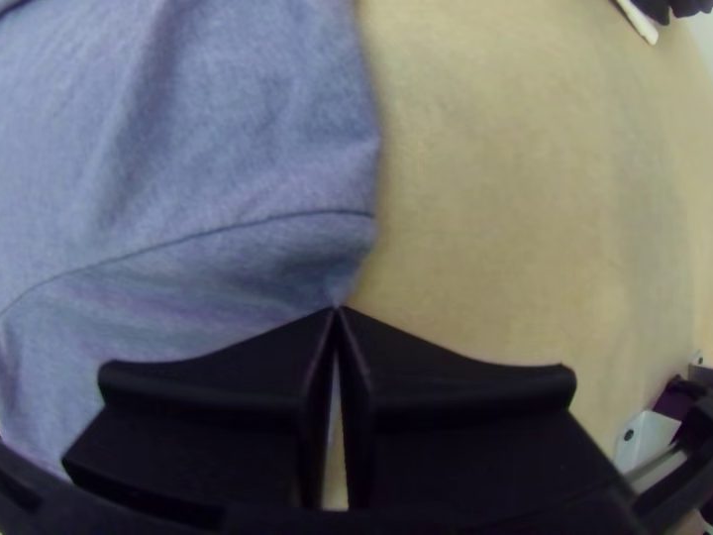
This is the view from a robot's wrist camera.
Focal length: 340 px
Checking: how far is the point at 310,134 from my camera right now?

0.112 meters

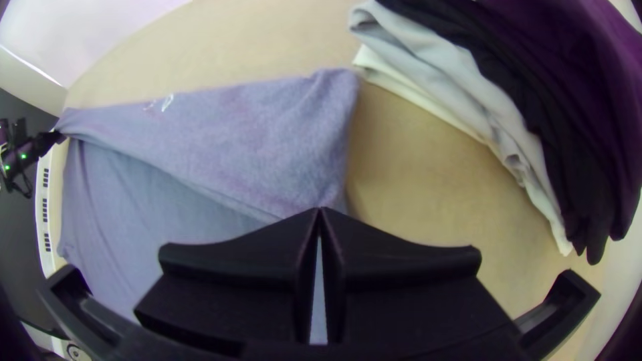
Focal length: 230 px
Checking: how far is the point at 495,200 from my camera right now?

0.155 meters

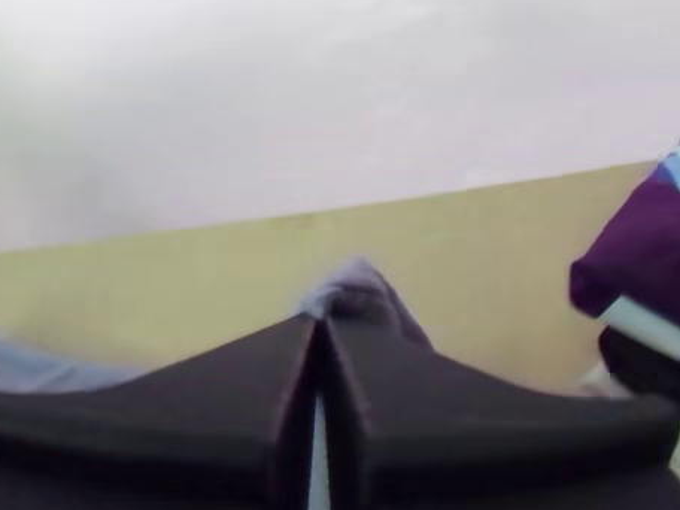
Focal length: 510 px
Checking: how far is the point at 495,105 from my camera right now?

0.465 meters

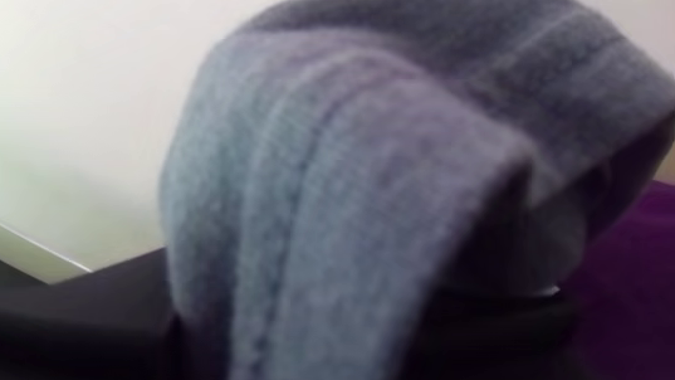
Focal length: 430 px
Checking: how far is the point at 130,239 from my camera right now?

0.884 meters

